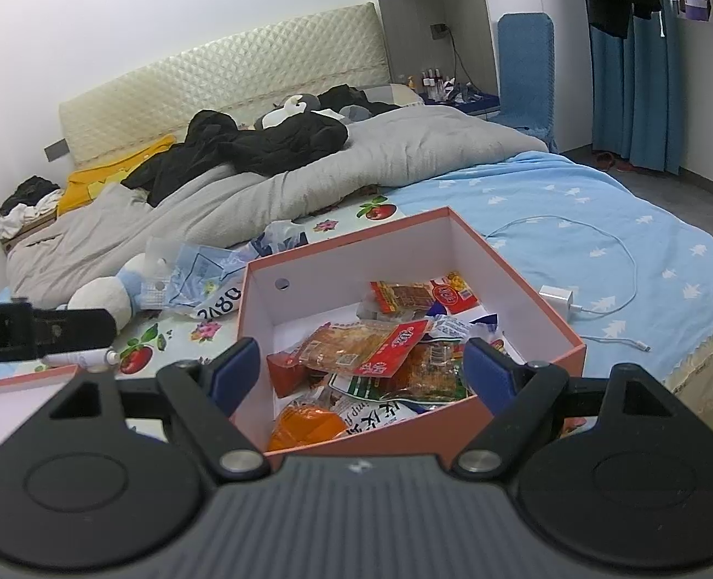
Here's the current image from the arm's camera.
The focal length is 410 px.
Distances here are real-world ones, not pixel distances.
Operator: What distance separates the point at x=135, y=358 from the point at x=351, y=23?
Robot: 193.5 cm.
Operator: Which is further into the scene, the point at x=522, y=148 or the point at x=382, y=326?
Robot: The point at x=522, y=148.
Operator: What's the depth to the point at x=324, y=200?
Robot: 90.0 cm.
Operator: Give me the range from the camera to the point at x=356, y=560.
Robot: 4.1 cm.
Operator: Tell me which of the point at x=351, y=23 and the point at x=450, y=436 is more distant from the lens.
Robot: The point at x=351, y=23.
